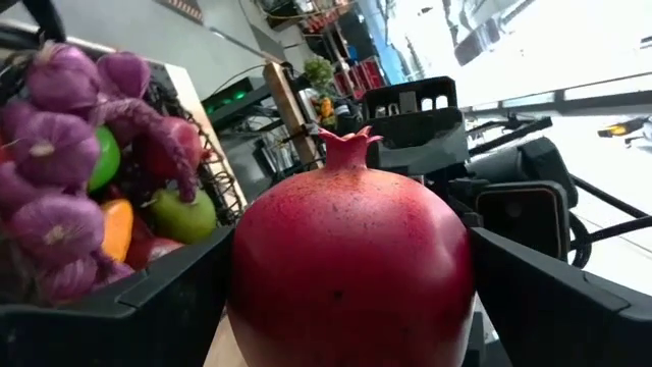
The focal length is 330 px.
Operator: Is it wrong to say that the green fruit located at [184, 220] sits left of the pomegranate located at [351, 296] from the camera's point of view?
Robot: no
Operator: Hauling the pomegranate located at [351, 296] over to the green fruit located at [184, 220], which side of the pomegranate located at [351, 296] is the leading side, right or left?
Robot: left
Operator: A time-of-flight sensor at the camera times light round trips. Which gives the shorter round trip: the green fruit located at [184, 220] or the pomegranate located at [351, 296]?
Robot: the pomegranate
